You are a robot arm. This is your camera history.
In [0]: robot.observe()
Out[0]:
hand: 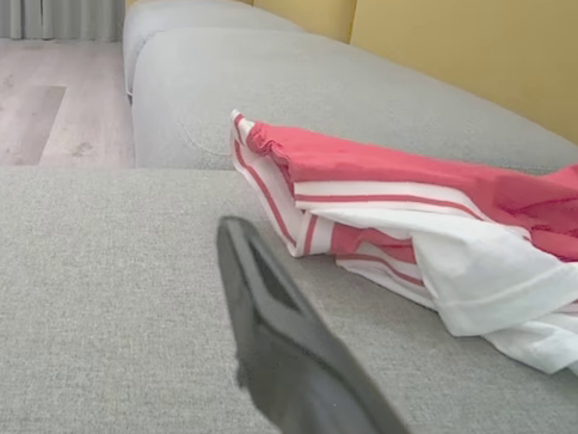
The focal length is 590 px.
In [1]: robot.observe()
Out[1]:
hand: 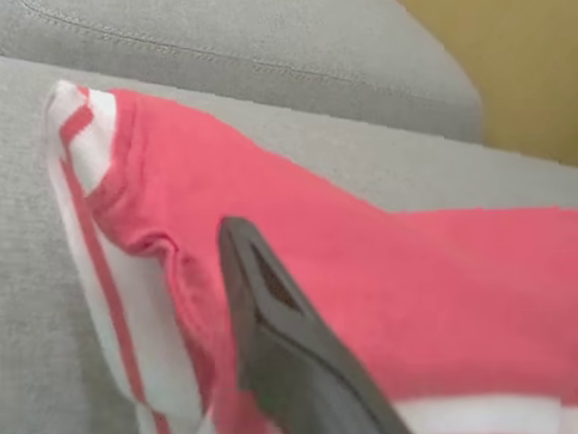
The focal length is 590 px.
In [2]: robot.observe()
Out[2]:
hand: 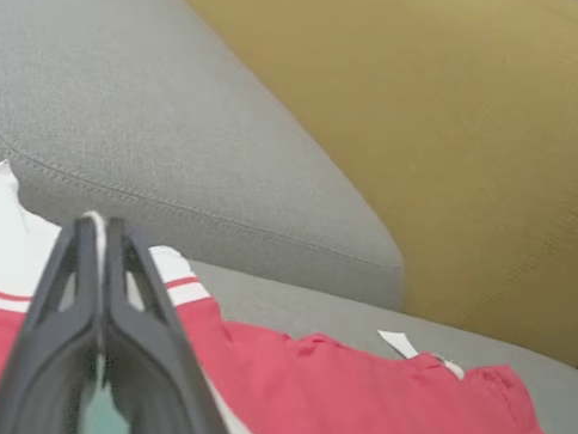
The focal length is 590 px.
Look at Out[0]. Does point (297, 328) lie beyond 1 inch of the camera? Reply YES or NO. YES
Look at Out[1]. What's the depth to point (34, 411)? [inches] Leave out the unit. 5.5
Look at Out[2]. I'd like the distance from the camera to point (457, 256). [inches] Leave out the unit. 30.8
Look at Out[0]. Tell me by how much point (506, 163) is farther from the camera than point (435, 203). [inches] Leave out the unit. 18.4
